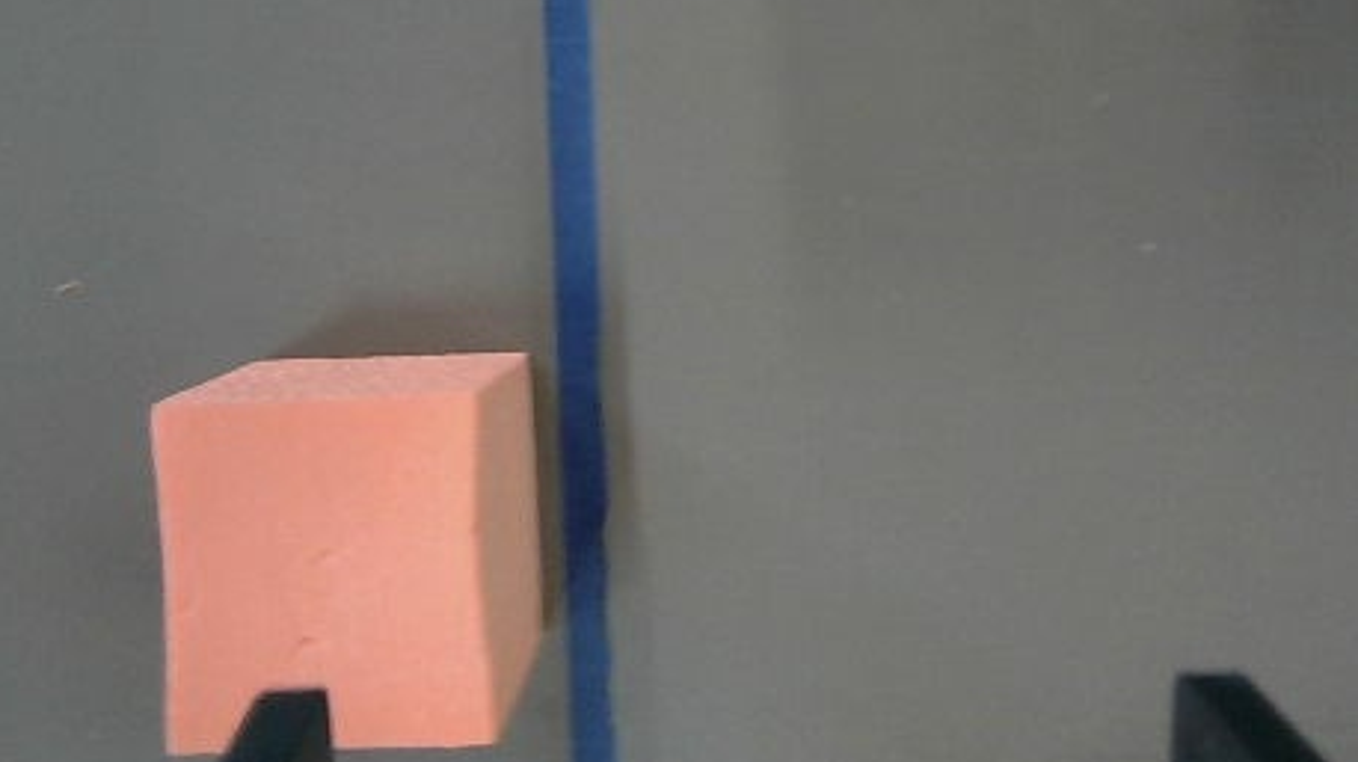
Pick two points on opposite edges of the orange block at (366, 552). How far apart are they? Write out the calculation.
Physical span: about 7.3 cm
Endpoints: (163, 561), (536, 546)
Span in the image = sqrt((536 - 163)^2 + (561 - 546)^2) = 373 px
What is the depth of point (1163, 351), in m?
0.291
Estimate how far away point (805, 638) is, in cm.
29.7
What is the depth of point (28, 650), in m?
0.303
